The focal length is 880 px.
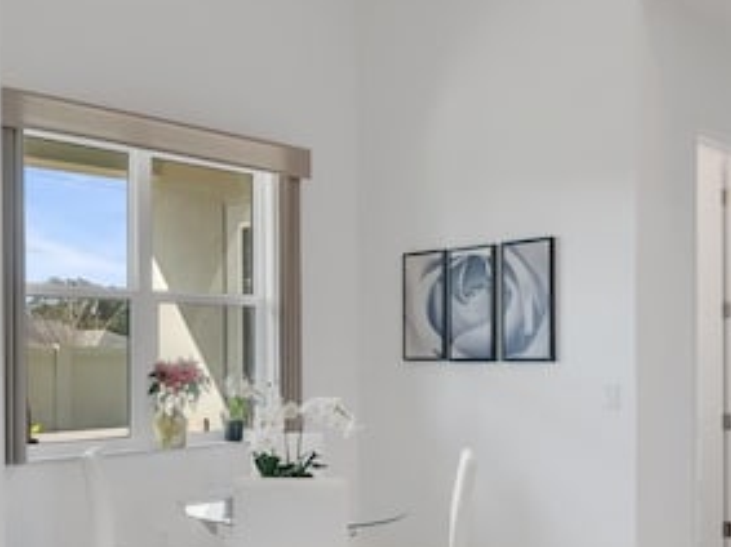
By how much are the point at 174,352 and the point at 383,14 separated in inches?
90.3

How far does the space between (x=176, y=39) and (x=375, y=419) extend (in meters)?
2.32

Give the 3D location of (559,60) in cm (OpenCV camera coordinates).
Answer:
(86, -98, 451)

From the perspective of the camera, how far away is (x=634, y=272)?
420 centimetres

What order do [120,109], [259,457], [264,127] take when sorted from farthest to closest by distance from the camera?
[264,127], [120,109], [259,457]

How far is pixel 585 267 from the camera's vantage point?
171 inches

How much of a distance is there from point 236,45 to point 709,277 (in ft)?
9.34

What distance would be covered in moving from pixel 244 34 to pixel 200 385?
6.07 feet

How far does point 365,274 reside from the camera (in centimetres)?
522

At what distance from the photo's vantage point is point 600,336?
4280 mm

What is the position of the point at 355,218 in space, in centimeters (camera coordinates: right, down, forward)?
(-9, -31, 525)

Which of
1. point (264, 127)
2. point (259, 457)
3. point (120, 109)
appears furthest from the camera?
point (264, 127)

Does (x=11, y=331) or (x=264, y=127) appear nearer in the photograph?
(x=11, y=331)

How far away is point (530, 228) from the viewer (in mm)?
4541

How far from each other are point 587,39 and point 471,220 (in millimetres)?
975

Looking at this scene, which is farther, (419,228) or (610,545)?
(419,228)

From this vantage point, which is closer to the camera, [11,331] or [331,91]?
[11,331]

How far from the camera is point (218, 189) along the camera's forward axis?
465 centimetres

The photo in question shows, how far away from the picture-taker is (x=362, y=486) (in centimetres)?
506

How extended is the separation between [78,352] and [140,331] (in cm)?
34

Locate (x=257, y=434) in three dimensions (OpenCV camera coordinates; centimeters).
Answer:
(-39, 58, 313)

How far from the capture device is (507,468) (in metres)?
4.54

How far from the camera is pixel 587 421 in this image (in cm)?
430
